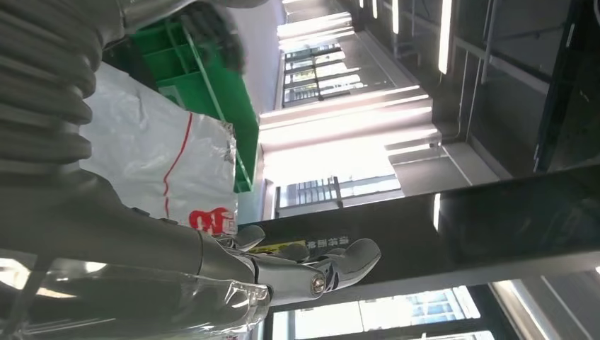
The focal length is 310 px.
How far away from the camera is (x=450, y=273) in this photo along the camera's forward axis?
1.305 feet

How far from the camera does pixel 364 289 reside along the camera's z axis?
0.409 meters

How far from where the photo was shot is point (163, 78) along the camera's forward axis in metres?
0.566

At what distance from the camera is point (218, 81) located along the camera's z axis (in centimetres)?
81.6

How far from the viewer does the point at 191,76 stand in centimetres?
56.6

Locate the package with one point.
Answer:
[159,166]

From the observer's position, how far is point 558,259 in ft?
1.270
